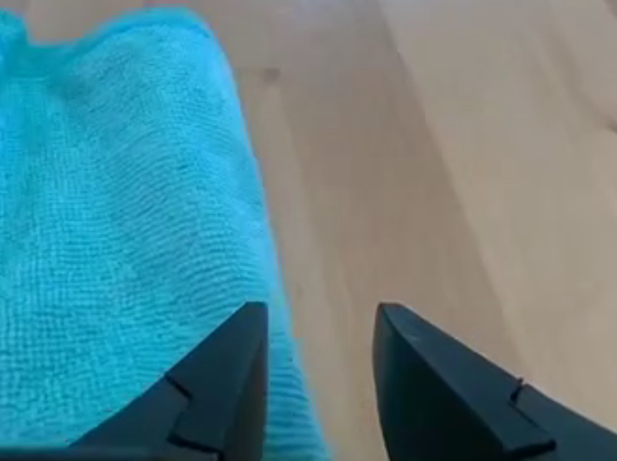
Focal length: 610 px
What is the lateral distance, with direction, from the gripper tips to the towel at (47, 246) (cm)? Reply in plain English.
6.7 cm left to line up with the towel.
